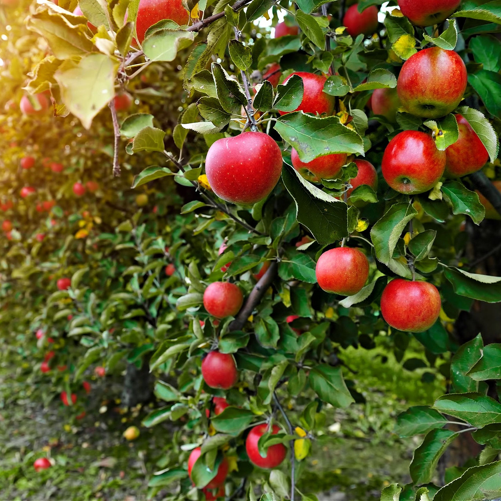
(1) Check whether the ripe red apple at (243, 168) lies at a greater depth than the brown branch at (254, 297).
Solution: No.
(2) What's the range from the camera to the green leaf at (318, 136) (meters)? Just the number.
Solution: 0.545
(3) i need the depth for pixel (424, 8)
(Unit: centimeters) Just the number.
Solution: 66.7
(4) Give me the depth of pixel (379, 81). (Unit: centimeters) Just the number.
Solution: 67.4
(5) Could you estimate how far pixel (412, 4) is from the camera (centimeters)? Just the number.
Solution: 67.0
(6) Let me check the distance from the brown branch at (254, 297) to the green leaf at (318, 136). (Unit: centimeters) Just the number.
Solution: 44.2
